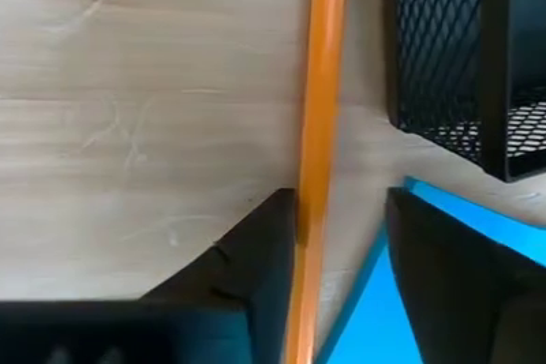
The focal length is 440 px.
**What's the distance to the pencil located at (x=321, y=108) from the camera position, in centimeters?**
Its depth is about 9.6 cm.

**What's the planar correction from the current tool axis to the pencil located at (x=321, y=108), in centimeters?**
About 0.4 cm to the left and 2.6 cm up.

